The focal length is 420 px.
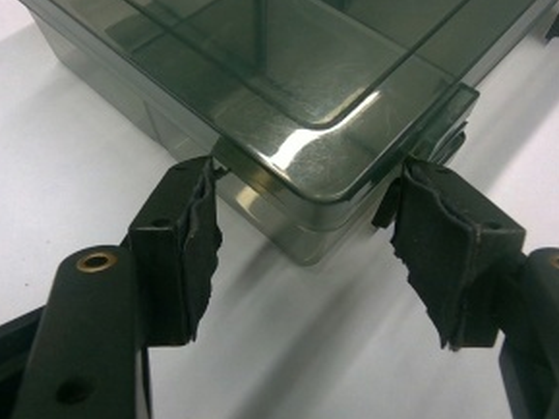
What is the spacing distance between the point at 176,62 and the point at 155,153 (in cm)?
4.6

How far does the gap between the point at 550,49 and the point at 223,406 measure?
0.611 ft

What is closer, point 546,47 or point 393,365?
point 393,365

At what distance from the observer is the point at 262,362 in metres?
0.11

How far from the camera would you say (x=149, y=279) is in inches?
2.74

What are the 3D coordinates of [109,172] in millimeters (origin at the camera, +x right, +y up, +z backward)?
(-56, 12, -138)

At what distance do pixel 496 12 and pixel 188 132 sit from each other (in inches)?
3.26

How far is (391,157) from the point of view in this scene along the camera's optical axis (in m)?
0.09

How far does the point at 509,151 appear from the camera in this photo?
0.484ft

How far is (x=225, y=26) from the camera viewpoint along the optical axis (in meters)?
0.10

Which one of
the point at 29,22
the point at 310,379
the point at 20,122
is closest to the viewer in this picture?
the point at 310,379

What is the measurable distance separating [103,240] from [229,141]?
63 mm

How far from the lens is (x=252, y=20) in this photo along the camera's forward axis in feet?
0.34

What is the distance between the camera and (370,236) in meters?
0.13

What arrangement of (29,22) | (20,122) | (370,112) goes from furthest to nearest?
(29,22)
(20,122)
(370,112)

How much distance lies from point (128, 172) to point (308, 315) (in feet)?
0.24

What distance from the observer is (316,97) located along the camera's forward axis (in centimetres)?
9.0

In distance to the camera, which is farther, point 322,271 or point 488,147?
point 488,147

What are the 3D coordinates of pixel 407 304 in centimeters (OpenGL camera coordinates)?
(3.7, -2.7, -12.0)

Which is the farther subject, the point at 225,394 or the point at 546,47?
the point at 546,47

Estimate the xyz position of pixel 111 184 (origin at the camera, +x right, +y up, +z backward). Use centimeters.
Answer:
(-5.5, 0.8, -13.6)

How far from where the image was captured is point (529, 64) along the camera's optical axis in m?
0.17

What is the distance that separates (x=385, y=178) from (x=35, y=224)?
106 millimetres
